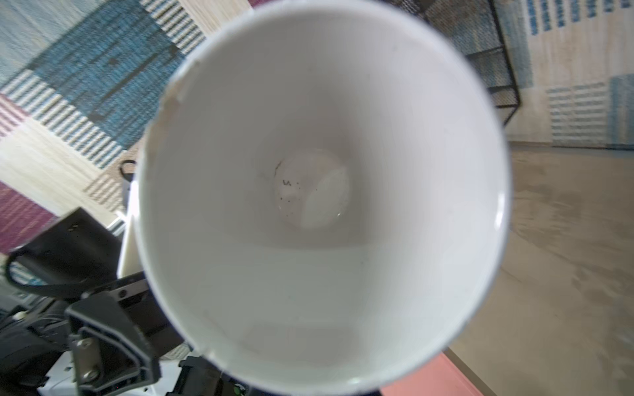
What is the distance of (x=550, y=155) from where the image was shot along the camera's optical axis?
402 millimetres

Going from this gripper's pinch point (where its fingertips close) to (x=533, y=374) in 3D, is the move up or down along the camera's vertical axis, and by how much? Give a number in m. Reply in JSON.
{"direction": "down", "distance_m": 0.139}

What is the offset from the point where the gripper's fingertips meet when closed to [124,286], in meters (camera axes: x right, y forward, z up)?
(-0.145, 0.078, -0.016)

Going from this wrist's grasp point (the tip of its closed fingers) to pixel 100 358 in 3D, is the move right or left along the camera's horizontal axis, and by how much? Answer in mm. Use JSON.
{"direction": "left", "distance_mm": 153}

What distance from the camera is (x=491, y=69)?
0.416m

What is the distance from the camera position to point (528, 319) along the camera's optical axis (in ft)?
0.925

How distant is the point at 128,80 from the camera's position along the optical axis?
523mm

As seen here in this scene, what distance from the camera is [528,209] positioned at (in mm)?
367

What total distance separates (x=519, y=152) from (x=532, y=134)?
4.0 cm

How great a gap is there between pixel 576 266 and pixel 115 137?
2.893ft

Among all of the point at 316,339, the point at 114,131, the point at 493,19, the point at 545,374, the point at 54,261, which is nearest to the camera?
the point at 316,339

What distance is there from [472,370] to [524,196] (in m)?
0.281

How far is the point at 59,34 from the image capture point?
0.464 meters

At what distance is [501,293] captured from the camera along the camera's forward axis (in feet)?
1.037

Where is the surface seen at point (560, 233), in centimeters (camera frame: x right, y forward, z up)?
(35.5, 32.0, -5.2)

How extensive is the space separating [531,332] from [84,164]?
2.886 feet

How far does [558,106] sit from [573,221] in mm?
196

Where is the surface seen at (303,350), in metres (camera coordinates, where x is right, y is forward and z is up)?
(-0.003, 0.068, -0.045)

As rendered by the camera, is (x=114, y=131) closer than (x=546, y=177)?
No

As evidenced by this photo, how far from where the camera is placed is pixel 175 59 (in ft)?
1.792

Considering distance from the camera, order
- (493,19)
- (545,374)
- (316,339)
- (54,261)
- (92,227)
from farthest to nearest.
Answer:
(493,19) → (545,374) → (92,227) → (54,261) → (316,339)

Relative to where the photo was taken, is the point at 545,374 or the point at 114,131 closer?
the point at 545,374

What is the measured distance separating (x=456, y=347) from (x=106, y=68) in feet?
2.746

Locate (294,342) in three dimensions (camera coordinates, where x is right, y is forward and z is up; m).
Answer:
(-0.006, 0.066, -0.041)

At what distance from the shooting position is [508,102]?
0.426 metres

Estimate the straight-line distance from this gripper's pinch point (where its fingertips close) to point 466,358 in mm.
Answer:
323

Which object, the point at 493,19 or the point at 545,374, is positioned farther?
the point at 493,19
